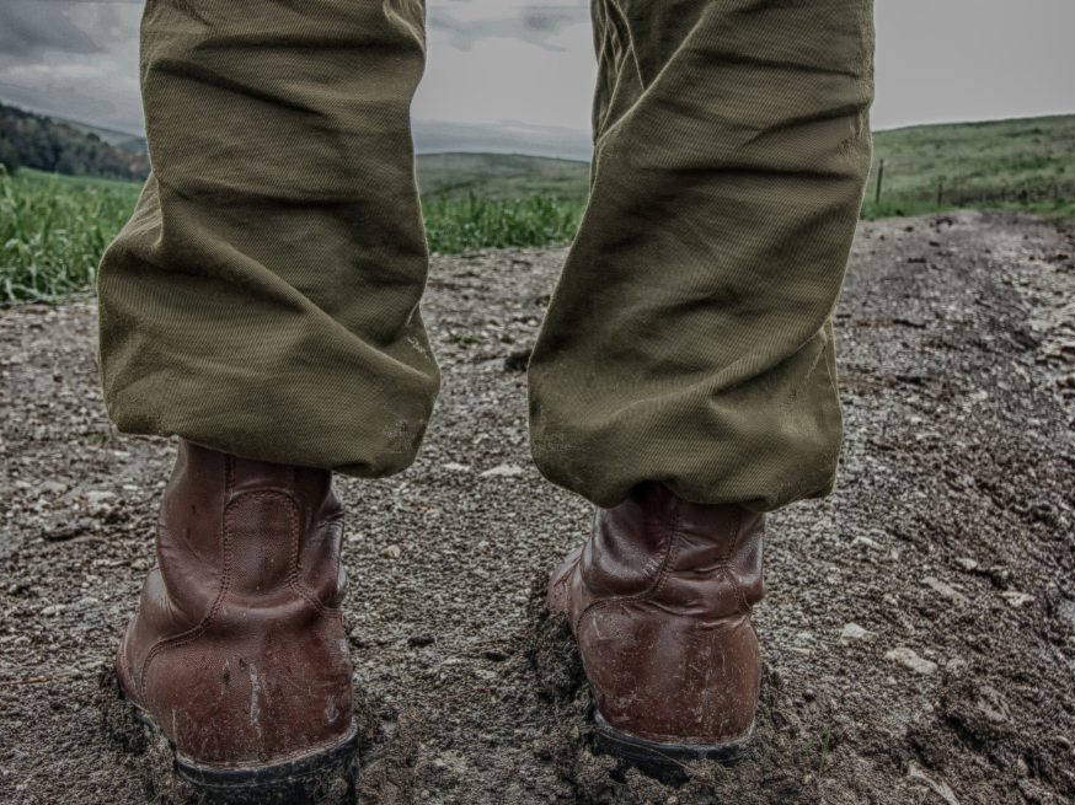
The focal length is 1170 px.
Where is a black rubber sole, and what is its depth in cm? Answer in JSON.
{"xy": [272, 782], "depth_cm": 50.2}
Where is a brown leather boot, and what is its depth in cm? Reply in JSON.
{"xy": [247, 634], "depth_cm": 50.1}
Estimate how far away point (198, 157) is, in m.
0.46
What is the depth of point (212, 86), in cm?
46.1
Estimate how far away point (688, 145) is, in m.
0.50
